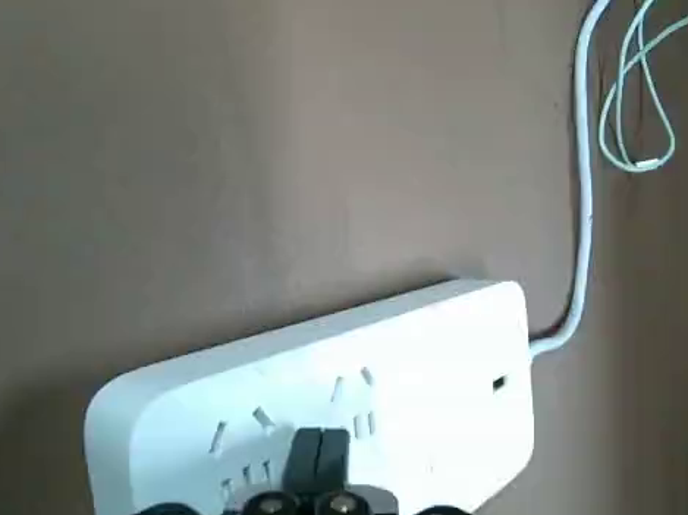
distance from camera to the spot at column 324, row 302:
20.4 centimeters
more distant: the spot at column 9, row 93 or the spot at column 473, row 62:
The spot at column 473, row 62
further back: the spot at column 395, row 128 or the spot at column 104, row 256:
The spot at column 395, row 128
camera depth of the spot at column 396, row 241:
23.3 centimeters
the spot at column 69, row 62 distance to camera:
14.4 centimeters
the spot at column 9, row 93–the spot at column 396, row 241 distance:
14.4 centimeters
